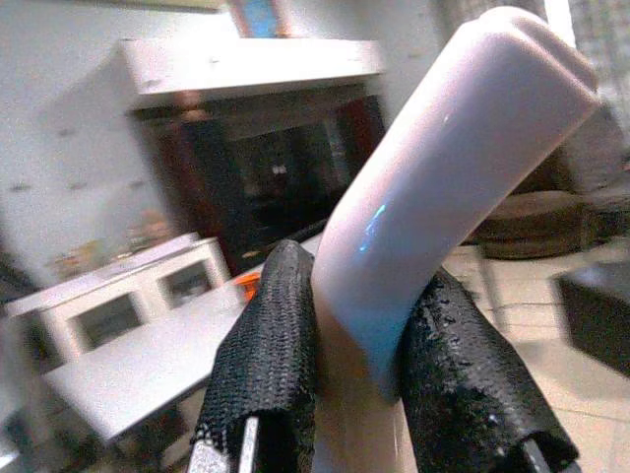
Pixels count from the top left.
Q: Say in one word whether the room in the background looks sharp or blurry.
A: Blurry
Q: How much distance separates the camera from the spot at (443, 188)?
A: ~6.5 cm.
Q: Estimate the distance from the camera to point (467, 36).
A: ~6.5 cm.
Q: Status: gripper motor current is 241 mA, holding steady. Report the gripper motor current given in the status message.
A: The gripper motor current is 241 mA.
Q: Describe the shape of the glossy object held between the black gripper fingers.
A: It is a long, rounded shape that bends to one side toward its top end.
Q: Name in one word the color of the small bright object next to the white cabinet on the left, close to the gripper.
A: Orange
